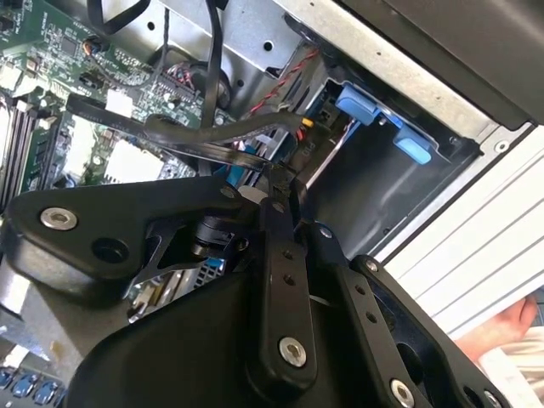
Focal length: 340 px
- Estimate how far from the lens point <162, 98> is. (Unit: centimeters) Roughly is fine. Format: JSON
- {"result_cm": 28}
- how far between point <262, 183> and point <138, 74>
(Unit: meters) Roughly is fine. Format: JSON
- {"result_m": 0.20}
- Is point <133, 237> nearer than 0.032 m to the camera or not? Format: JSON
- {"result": false}
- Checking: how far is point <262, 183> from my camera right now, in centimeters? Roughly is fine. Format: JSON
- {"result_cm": 14}
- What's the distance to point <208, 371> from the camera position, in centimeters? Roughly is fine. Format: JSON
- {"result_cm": 6}
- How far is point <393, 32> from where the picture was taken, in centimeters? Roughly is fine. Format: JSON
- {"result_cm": 11}
